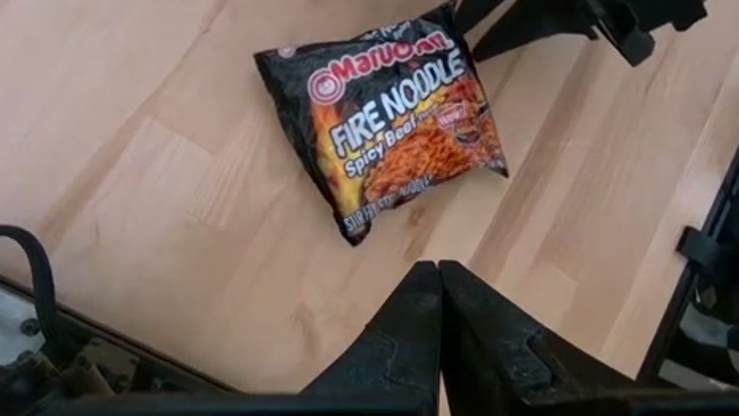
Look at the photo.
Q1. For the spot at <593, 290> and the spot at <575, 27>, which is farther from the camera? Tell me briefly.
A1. The more distant is the spot at <593, 290>.

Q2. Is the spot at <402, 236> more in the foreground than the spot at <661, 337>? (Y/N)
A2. Y

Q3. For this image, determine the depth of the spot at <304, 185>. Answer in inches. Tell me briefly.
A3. 13.4 in or so.

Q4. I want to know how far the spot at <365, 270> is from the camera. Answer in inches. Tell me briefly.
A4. It's about 13.9 in away.

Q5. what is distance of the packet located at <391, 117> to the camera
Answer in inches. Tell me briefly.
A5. The packet located at <391, 117> sits about 12.7 in away.

